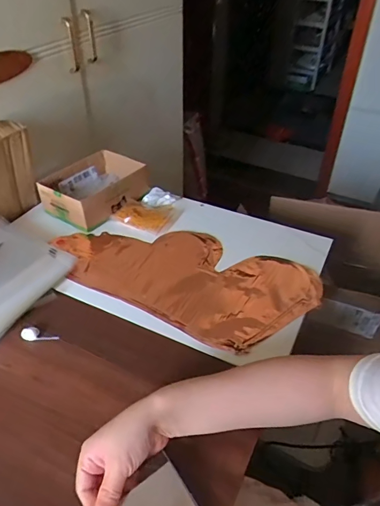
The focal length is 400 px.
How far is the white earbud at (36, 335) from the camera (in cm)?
56.5
